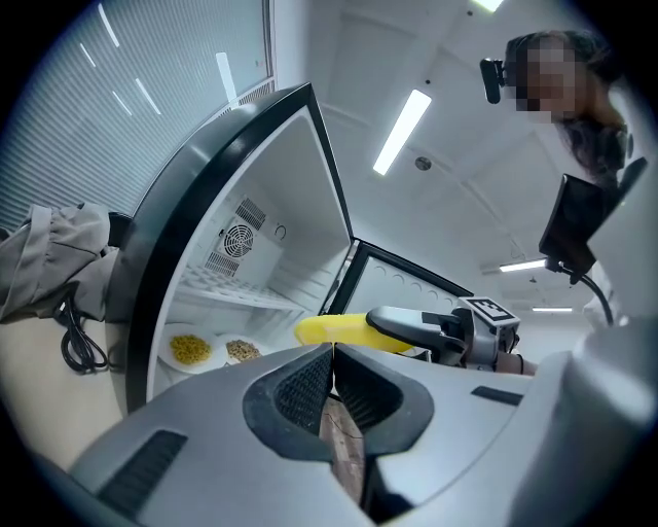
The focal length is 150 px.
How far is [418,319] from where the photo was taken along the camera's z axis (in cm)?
14.3

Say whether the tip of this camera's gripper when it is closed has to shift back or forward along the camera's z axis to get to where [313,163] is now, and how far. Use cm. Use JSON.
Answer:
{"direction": "forward", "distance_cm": 9.8}

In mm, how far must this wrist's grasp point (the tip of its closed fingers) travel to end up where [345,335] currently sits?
61

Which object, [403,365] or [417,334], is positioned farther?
[417,334]

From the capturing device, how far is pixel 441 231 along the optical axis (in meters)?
3.06

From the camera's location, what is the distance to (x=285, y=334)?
16.51 inches

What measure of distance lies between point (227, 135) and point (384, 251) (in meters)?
0.43

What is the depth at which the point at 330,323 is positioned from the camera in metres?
0.17

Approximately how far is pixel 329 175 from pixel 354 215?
3.08 meters

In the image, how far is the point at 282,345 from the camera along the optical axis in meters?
0.41

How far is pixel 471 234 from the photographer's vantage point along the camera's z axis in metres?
2.82

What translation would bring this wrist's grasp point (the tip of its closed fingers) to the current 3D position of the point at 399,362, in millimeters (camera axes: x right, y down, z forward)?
(29, 0, -38)

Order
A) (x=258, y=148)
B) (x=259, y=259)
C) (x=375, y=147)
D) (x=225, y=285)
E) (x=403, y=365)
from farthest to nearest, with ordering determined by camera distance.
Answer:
(x=375, y=147), (x=259, y=259), (x=225, y=285), (x=258, y=148), (x=403, y=365)

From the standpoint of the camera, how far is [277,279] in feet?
1.58

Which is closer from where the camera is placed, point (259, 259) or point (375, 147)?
point (259, 259)

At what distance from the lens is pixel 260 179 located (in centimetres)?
30.1

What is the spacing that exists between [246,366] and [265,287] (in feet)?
1.45

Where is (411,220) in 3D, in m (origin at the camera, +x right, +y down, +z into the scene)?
(1.769, -0.953, 3.100)

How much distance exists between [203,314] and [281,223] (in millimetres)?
329

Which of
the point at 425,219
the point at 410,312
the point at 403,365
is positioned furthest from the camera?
the point at 425,219

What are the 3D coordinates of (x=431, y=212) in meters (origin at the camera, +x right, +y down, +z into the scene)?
(2.250, -1.161, 3.029)

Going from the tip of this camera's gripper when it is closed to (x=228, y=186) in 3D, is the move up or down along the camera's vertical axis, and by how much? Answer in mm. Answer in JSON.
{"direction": "up", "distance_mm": 117}

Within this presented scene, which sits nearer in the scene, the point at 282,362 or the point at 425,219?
the point at 282,362

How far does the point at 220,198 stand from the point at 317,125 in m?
0.15

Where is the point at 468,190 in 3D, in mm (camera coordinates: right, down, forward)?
(2574, -1376, 2179)

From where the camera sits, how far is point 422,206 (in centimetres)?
307.4

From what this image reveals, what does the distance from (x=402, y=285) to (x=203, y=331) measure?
529 millimetres
